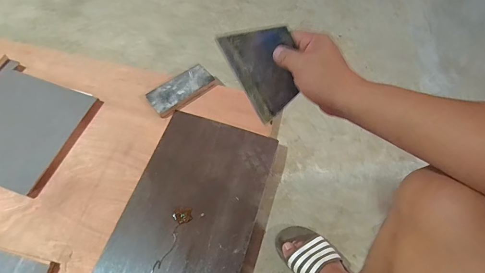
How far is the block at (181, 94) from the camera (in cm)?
91.8
